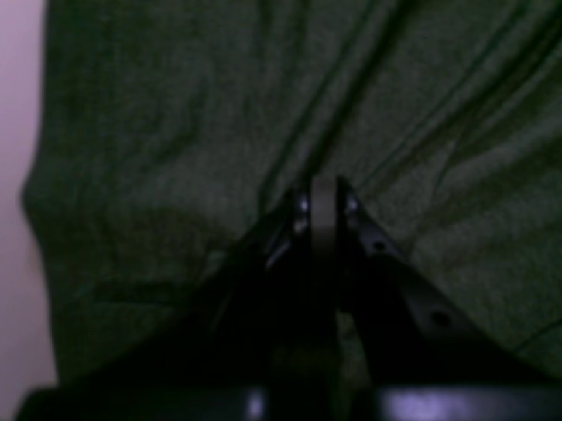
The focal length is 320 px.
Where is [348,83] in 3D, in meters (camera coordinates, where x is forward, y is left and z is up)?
(0.118, -0.025, 0.048)

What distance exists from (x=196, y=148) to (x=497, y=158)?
121 mm

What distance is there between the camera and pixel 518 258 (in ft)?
0.416

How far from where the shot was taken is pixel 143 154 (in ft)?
0.376

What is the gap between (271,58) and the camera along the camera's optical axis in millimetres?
116

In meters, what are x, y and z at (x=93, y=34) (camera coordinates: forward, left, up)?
(0.113, 0.061, 0.058)

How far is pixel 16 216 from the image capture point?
11.4 centimetres

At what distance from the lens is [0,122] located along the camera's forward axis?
0.113m

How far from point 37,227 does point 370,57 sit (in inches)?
5.12

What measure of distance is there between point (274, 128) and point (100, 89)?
0.191 ft

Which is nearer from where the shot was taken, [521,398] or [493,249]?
[521,398]

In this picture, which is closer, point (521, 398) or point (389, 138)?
point (521, 398)

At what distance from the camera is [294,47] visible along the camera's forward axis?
0.116 m

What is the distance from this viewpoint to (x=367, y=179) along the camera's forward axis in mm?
119

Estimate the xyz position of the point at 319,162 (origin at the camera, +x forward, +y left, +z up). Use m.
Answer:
(0.120, -0.015, 0.018)

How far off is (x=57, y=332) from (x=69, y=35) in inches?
3.86

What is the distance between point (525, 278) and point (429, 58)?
0.103 m

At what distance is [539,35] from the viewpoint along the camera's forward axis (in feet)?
0.402

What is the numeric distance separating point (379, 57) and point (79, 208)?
0.119 m

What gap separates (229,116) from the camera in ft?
0.381
